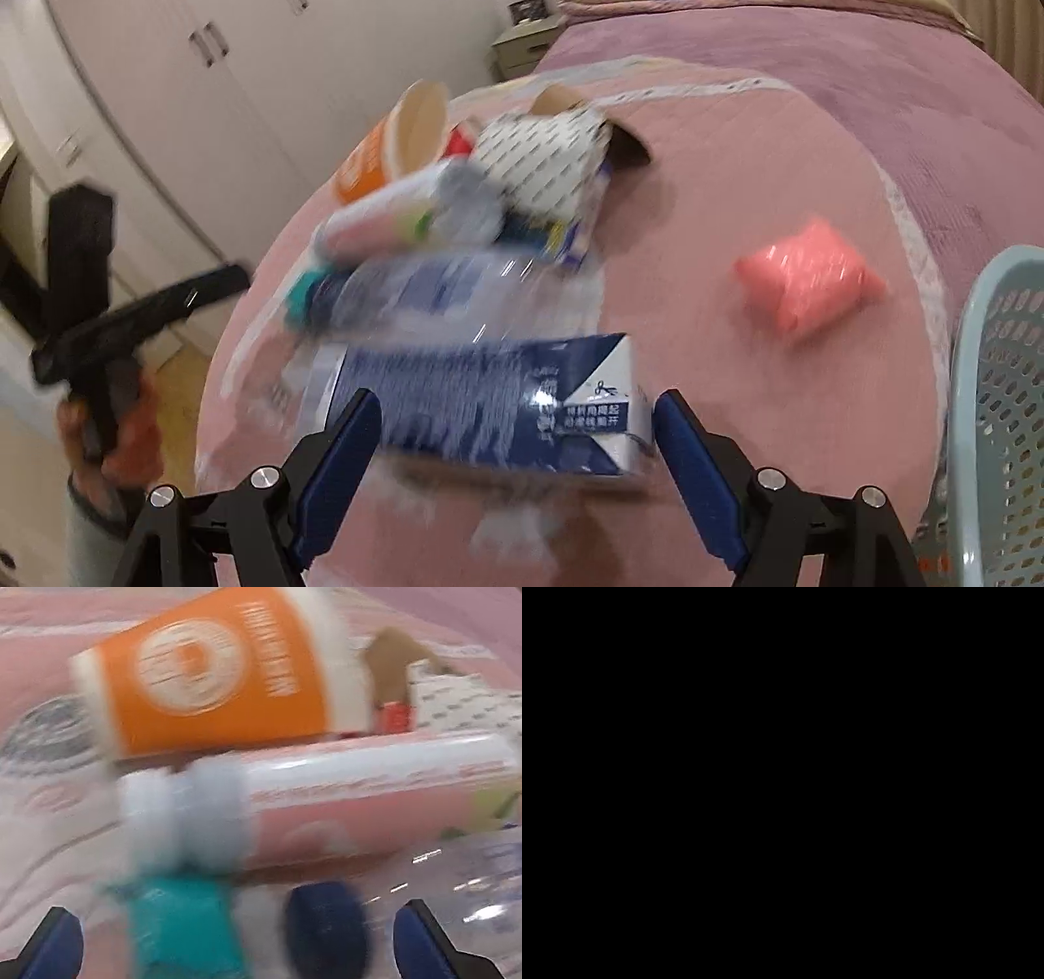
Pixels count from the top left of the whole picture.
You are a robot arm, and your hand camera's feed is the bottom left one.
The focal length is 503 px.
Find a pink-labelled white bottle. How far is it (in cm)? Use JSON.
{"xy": [322, 799], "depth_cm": 17.6}
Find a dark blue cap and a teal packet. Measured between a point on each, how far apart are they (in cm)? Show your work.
Dark blue cap: pixel (328, 936), depth ≈ 15.8 cm
Teal packet: pixel (183, 953), depth ≈ 15.1 cm
Gap across the image ≈ 4.7 cm
Depth gap = 15.8 − 15.1 = 0.7 cm
Straight-line distance = √(gap across the image² + depth gap²) = √(4.7² + 0.7²) = 4.8 cm
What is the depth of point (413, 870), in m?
0.177
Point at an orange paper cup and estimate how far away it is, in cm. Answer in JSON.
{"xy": [217, 663], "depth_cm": 19.5}
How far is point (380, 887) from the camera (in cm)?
17.3
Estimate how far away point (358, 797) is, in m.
0.178
